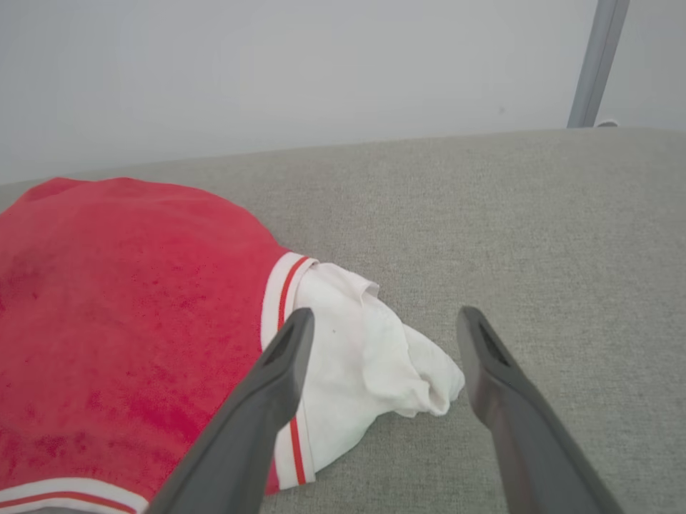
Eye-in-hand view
How far away does point 76,342 sit from the point where this was shot (mm)?

232 mm

How far away does point 136,24 sit from the point where this was shot (mm)?

499 mm

How far away does point 658,233 sit from the point where this was shot (mm)?

241 mm

How far away does point 678,26 sit from the point where this was shot (mm)?

446 mm

How far away does point 384,180 sit from the point where this was shot (mm)?

340 mm

How far away does point 382,76 sit from the point where this was shot (mm)?

510 mm

